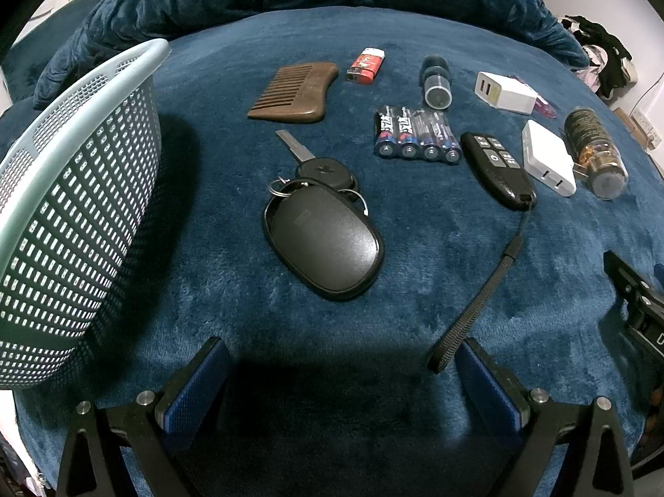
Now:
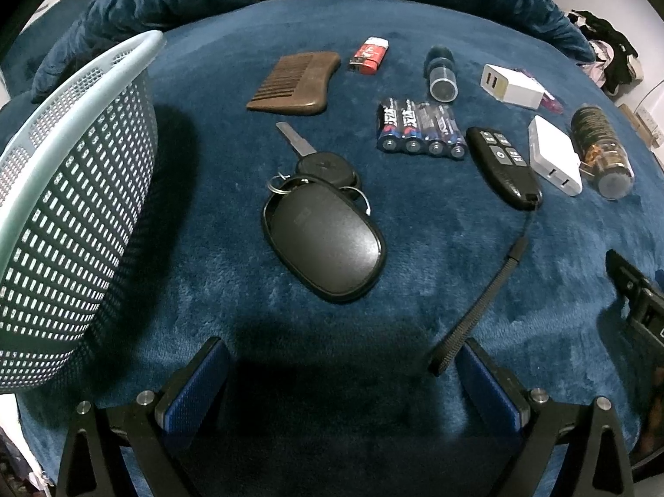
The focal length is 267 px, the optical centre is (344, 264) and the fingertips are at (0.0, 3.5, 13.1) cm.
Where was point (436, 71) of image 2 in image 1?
[431, 79]
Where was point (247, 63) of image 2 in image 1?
[246, 74]
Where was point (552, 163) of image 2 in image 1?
[546, 165]
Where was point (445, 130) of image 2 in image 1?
[440, 135]
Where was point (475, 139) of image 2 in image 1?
[469, 143]
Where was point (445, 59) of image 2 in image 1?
[439, 67]
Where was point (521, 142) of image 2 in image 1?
[515, 146]
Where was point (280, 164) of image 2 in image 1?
[280, 169]
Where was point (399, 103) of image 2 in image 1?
[395, 111]
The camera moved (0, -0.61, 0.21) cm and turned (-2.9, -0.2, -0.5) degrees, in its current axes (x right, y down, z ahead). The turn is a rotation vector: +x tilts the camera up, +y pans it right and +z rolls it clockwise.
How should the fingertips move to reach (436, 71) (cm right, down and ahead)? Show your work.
Match in image 1: (431, 79)
Lens distortion: too large to triangulate
Estimated depth: about 15.9 cm
Right of the camera: about 7.2 cm
Down from the camera: about -15.1 cm
From the fingertips = (right, down, depth) - fingertips = (7.2, -15.1, 15.9) - (0.0, 3.5, 13.1) = (7.2, -18.6, 2.8) cm
Is that point where the fingertips would close? no
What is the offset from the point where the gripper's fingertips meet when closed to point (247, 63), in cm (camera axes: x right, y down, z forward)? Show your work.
Match in image 1: (246, 74)
Lens distortion: too large to triangulate
Estimated depth: about 18.6 cm
Right of the camera: about -9.1 cm
Down from the camera: about -18.9 cm
From the fingertips = (right, down, depth) - fingertips = (-9.1, -18.9, 18.6) - (0.0, 3.5, 13.1) = (-9.1, -22.4, 5.5) cm
Is that point where the fingertips would close? no
